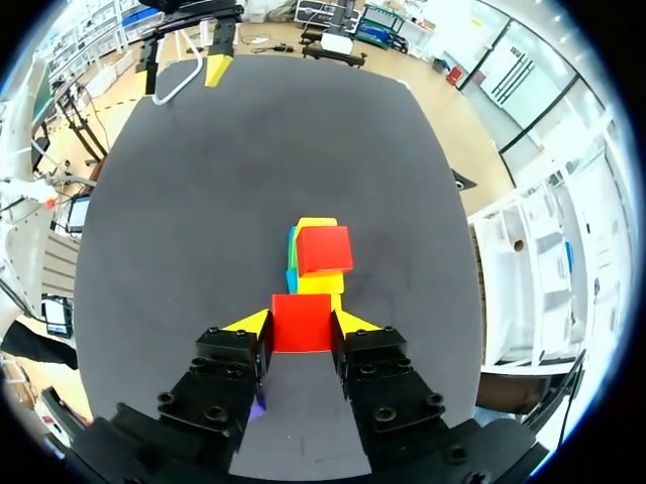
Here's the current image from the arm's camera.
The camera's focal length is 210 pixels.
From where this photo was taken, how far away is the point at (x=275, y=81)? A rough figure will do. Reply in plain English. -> From the viewpoint of this photo, the point at (x=275, y=81) is 14 inches away.
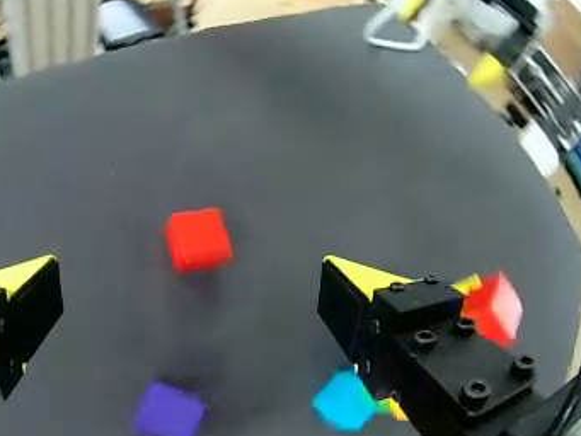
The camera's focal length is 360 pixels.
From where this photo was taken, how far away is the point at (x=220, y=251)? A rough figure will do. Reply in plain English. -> From the viewpoint of this photo, the point at (x=220, y=251) is 8 inches away.
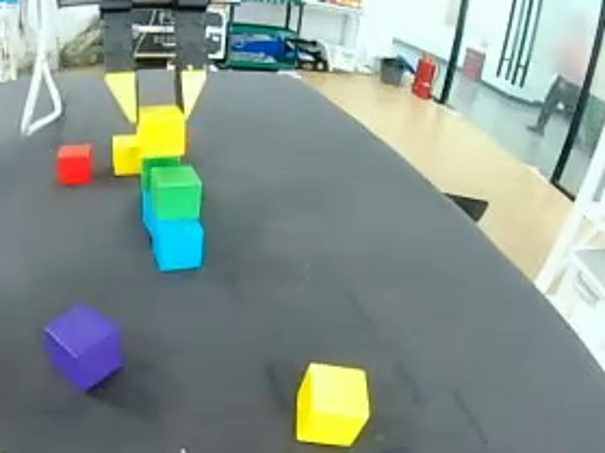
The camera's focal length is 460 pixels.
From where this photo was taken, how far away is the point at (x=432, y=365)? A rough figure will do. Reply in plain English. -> From the viewpoint of this photo, the point at (x=432, y=365) is 11 inches away.
